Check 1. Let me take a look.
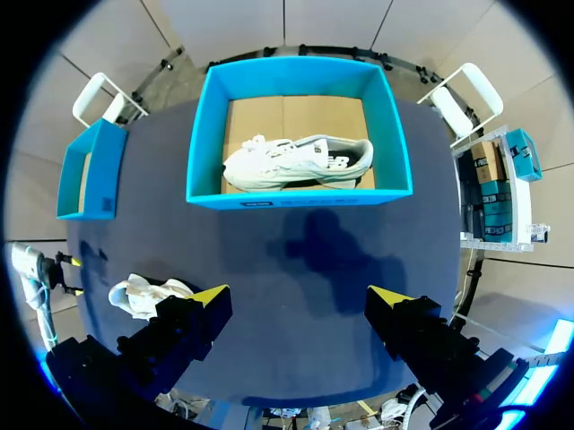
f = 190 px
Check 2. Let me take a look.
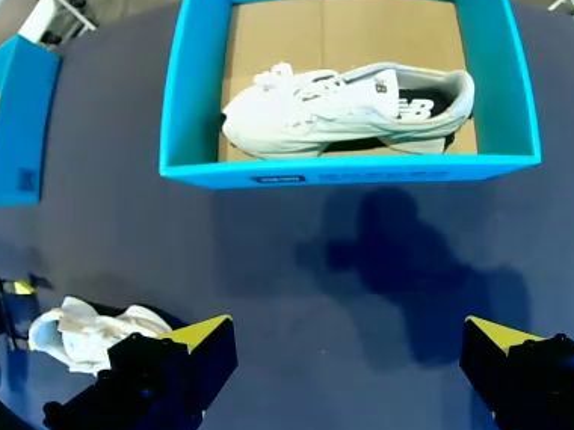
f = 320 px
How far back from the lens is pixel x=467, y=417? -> around 36.3 cm
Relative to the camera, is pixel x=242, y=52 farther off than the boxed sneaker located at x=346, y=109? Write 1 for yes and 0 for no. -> 1
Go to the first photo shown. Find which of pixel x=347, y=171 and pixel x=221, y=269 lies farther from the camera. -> pixel x=221, y=269
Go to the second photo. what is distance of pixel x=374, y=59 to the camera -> around 39.1 cm
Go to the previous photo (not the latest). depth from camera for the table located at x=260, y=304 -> around 39.5 cm
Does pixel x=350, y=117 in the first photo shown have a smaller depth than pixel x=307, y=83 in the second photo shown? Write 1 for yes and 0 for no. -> 0
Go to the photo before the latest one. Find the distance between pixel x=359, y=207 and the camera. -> around 41.2 cm
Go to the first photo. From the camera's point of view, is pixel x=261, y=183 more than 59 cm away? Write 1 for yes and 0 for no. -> 0
